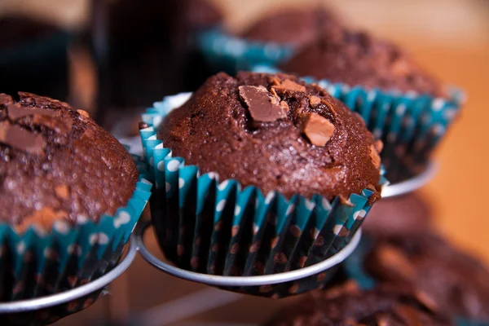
Seen from the camera, the metal stand rim located at (242, 279) lies at a depth of 8.6 in.
The segment joining the polka dot cupcake liner located at (238, 218) and the metal stand rim located at (242, 279) has a length of 0.7 in.
Measured in 3D, the distance from the surface at (401, 105) to the chocolate muffin located at (275, 136) is 3.2 in.
